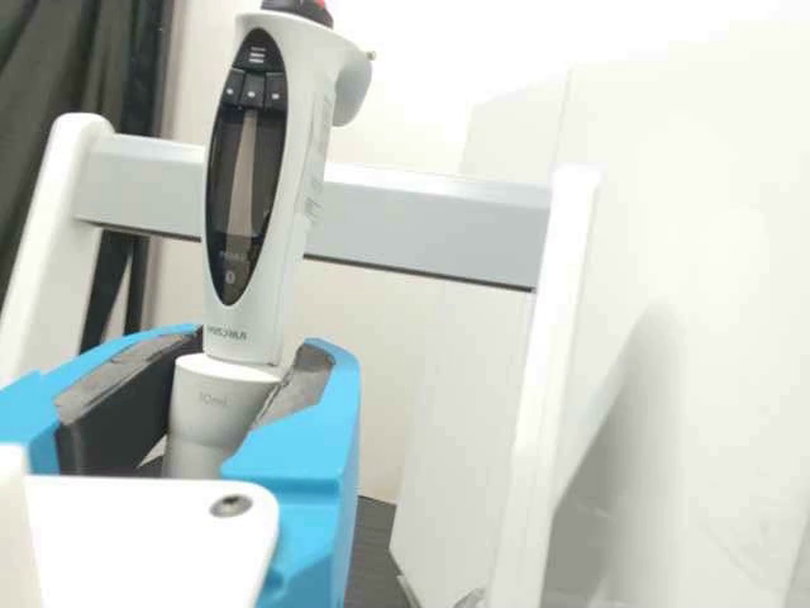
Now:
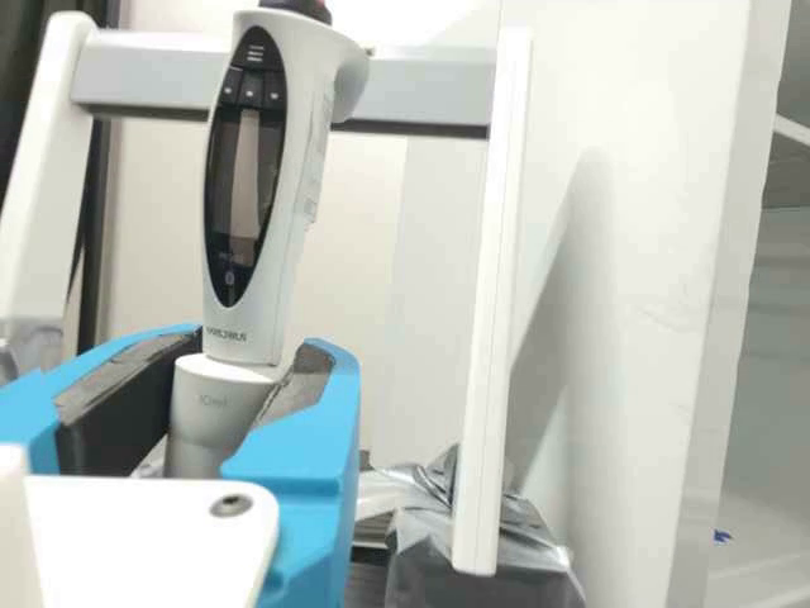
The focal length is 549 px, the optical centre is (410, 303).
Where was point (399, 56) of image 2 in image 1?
[435, 191]
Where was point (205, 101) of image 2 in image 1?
hidden
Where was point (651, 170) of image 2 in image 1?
[733, 360]
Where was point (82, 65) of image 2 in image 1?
[87, 174]
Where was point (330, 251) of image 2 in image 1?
[372, 278]
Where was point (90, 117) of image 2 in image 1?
[97, 229]
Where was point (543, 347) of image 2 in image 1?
[584, 516]
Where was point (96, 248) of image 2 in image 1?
[140, 264]
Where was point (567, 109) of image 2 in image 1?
[634, 242]
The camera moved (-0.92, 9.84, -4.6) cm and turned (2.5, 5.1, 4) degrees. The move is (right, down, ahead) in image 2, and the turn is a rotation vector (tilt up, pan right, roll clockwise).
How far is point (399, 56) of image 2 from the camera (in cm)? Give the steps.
Match in image 1: (435, 191)
Lens distortion: small
With the camera's turn undone = (435, 191) rotated by (-2.5, -5.1, -4) degrees = (379, 216)
Shift in y = 216 - 56 = 160 px
Pixels from centre = 216 - 303 = -87 px
Depth = (focal length · move down - pixels from centre · move ahead) / shift = (549 · 9.84 - (-87) · (-4.6)) / 160 = (5402.16 - 400.2) / 160 = 5001.96 / 160 = 31.3 cm
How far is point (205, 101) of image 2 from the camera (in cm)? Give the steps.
Match in image 1: hidden, so can't triangulate
Depth by eye ≈ 32.3 cm
